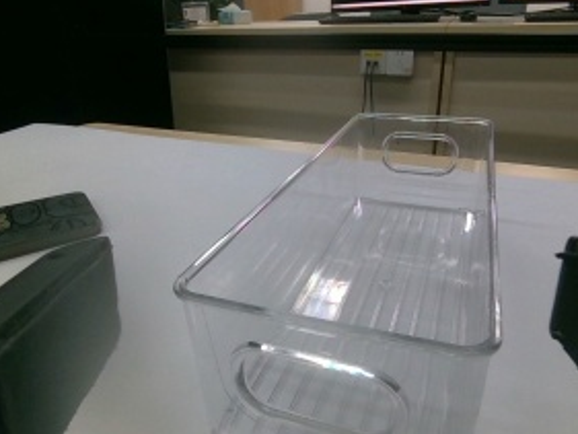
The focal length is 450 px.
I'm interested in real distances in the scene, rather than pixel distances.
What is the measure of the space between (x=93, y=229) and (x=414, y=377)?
0.282 m

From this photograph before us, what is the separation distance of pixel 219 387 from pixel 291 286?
0.097 m

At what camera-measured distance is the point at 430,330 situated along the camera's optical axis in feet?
0.762

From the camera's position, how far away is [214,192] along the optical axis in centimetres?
41.0

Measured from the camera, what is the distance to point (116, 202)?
1.303 ft

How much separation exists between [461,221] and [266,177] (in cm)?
18.8

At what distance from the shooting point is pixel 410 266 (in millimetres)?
284

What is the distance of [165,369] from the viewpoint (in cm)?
21.3

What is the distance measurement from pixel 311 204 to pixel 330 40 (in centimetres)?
135.5

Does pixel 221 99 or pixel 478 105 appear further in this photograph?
pixel 221 99

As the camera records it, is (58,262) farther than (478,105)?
No

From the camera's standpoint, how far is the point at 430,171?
1.137 ft

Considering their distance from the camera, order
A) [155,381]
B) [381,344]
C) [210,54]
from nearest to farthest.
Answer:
[381,344]
[155,381]
[210,54]

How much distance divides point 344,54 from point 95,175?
1213 millimetres

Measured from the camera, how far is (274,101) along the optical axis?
65.76 inches

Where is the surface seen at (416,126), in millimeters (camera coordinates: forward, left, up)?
(335, -96, 68)

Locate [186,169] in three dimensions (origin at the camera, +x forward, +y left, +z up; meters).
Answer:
(0.465, 0.106, 0.049)

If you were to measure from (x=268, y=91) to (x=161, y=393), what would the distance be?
155.9 cm

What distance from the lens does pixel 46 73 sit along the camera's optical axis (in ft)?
3.949

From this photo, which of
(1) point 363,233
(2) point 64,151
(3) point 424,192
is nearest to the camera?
(1) point 363,233

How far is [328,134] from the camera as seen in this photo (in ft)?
5.389

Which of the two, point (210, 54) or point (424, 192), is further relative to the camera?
point (210, 54)

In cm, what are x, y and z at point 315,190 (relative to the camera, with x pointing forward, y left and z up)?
(27.2, -1.6, 1.6)
